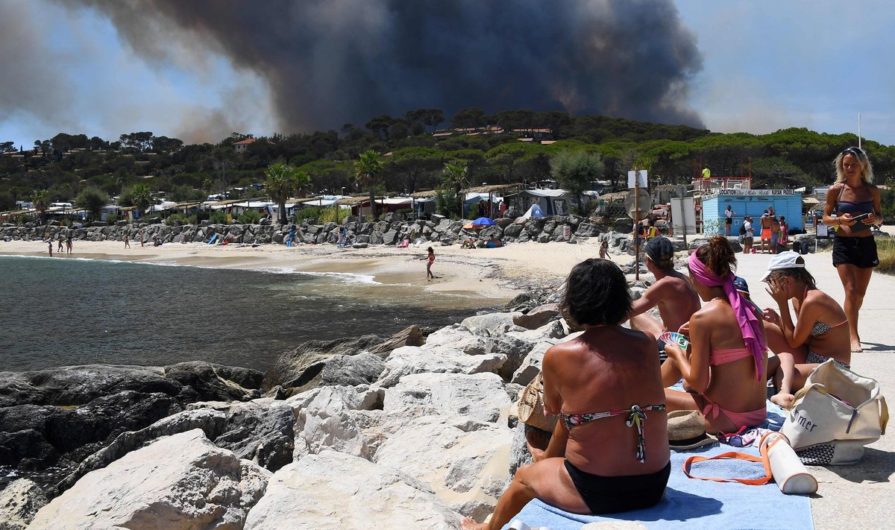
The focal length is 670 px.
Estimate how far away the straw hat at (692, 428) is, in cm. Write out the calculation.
Opposite edges: (668, 439), (717, 439)
Actual size ≈ 29.5 cm
Size in pixels = 717 - 668 = 49 px
Depth = focal length · actual size / size in pixels = 670 · 29.5 / 49 = 403.4 cm
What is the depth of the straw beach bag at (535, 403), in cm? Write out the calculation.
Opposite edges: (531, 380), (551, 433)
Actual size ≈ 32.3 cm
Size in pixels = √((551 - 531)² + (433 - 380)²) = 57 px
Depth = focal length · actual size / size in pixels = 670 · 32.3 / 57 = 379.7 cm
